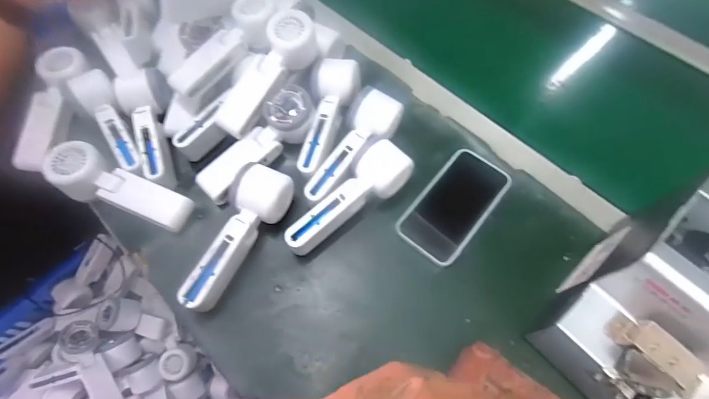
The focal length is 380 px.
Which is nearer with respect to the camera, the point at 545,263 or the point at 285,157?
the point at 545,263

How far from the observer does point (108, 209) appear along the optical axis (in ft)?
1.41

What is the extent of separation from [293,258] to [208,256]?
89mm

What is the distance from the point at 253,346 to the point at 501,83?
2.614ft

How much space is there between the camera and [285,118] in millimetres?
450

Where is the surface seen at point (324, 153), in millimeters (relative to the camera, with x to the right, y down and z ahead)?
(-34, -53, 438)

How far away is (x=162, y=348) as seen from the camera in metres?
0.68

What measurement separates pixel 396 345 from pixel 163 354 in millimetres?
489

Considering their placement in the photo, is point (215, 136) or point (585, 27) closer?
point (215, 136)

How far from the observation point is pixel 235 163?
0.45 meters

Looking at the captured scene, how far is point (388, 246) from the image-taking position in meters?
0.42

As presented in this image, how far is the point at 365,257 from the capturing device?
0.42m

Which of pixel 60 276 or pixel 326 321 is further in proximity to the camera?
pixel 60 276

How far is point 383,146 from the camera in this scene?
432 millimetres

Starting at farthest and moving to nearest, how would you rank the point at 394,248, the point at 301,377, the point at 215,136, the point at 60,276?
the point at 60,276, the point at 215,136, the point at 394,248, the point at 301,377

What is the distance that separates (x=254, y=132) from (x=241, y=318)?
0.692 feet

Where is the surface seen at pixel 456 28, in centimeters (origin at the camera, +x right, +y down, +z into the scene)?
(23.5, -39.2, 87.8)

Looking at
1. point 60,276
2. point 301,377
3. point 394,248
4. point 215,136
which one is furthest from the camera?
point 60,276

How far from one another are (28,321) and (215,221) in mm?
522

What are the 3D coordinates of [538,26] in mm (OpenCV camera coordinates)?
(375, -351, 778)

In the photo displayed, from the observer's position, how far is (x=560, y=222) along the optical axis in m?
0.44

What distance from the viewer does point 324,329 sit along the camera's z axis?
0.39 meters

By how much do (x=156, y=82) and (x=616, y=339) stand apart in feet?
1.80
